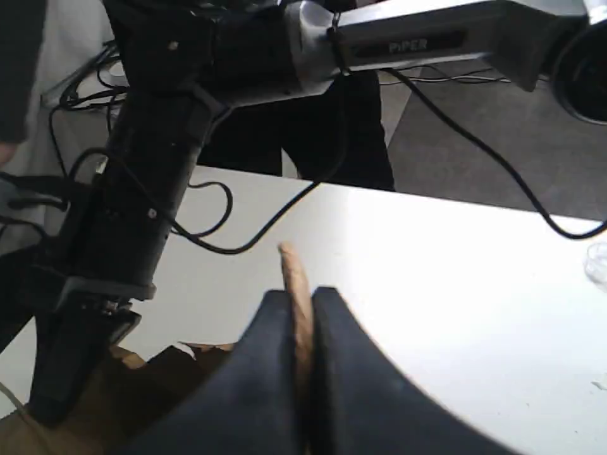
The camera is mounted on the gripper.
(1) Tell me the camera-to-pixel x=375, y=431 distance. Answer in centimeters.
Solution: 6.8
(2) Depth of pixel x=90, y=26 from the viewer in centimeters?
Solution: 142.4
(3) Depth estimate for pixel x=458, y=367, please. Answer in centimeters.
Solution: 59.1
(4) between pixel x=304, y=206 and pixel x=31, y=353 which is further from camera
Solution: pixel x=304, y=206
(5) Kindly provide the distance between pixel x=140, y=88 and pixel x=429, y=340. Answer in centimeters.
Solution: 40.5
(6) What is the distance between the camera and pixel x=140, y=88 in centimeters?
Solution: 37.3
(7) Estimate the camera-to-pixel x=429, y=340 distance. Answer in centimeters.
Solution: 62.0
